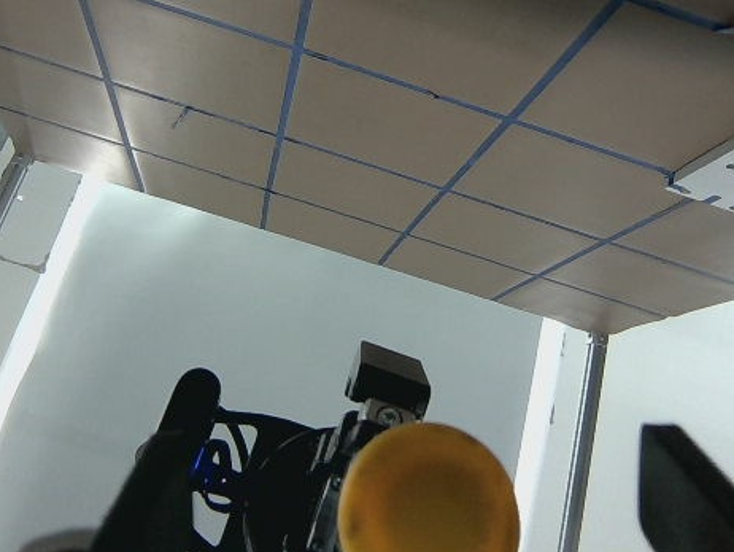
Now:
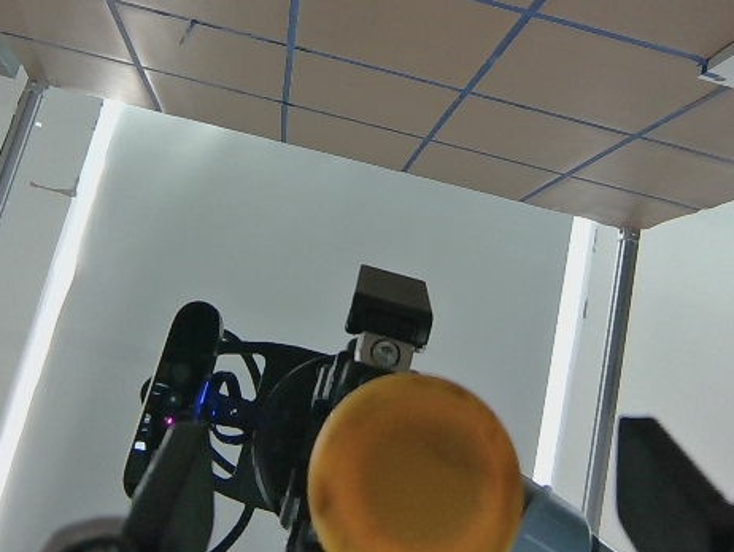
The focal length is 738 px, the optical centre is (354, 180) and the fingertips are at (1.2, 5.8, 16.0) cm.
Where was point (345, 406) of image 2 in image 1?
[372, 446]
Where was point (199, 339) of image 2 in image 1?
[199, 405]
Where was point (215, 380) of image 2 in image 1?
[209, 448]
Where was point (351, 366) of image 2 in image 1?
[362, 425]
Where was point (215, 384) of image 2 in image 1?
[209, 451]
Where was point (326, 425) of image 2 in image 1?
[353, 463]
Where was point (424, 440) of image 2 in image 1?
[440, 479]
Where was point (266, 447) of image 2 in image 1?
[254, 516]
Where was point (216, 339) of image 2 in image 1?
[215, 407]
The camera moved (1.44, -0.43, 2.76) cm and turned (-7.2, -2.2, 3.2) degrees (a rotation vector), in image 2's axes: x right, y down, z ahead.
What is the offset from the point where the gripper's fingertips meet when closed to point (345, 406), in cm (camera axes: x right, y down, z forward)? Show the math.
Match in image 1: (372, 446)
Lens distortion: small
Without the rotation = (372, 446) rotated by (7.2, 2.2, -3.2) degrees = (411, 344)
Disparity in x = 411 - 345 = 66 px
Pixels from centre = 411 - 354 = 57 px
Depth = (focal length * move right - pixels from centre * move ahead) / disparity = (738 * 1.44 - 57 * 2.76) / 66 = (1062.72 - 157.32) / 66 = 905.4 / 66 = 13.7 cm
Right of the camera = (x - centre x) * depth / focal length = (345 - 354) * 13.7 / 738 = -0.2 cm
Down from the camera = (y - centre y) * depth / focal length = (406 - 180) * 13.7 / 738 = 4.2 cm
Offset = (right, down, depth) - fingertips = (-0.2, 4.2, 13.7) - (1.2, 5.8, 16.0) = (-1.4, -1.6, -2.3) cm
Between the fingers? no
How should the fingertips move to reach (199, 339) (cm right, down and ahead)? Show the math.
Match in image 1: (199, 405)
Lens distortion: small
Without the rotation = (199, 405) rotated by (7.2, 2.2, -3.2) degrees = (242, 313)
Disparity in x = 242 - 199 = 43 px
Pixels from centre = 242 - 354 = -112 px
Depth = (focal length * move right - pixels from centre * move ahead) / disparity = (738 * 1.44 - (-112) * 2.76) / 43 = (1062.72 - (-309.12)) / 43 = 1371.84 / 43 = 31.9 cm
Right of the camera = (x - centre x) * depth / focal length = (199 - 354) * 31.9 / 738 = -6.7 cm
Down from the camera = (y - centre y) * depth / focal length = (339 - 180) * 31.9 / 738 = 6.9 cm
Offset = (right, down, depth) - fingertips = (-6.7, 6.9, 31.9) - (1.2, 5.8, 16.0) = (-7.9, 1.1, 15.9) cm
Between the fingers? no
